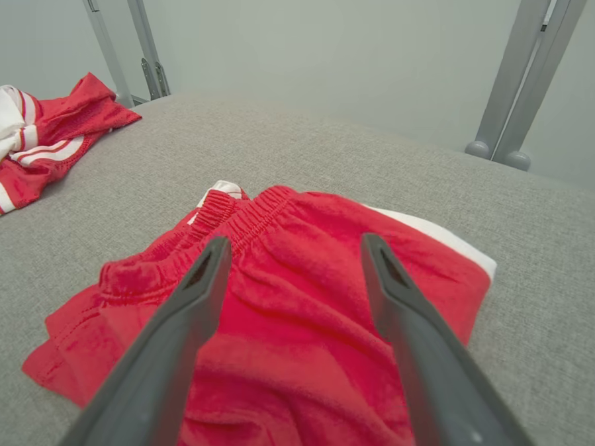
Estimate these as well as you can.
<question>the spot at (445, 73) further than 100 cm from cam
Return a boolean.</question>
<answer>False</answer>
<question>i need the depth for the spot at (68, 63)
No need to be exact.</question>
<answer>68 cm.</answer>
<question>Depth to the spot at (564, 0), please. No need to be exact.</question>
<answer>41 cm.</answer>
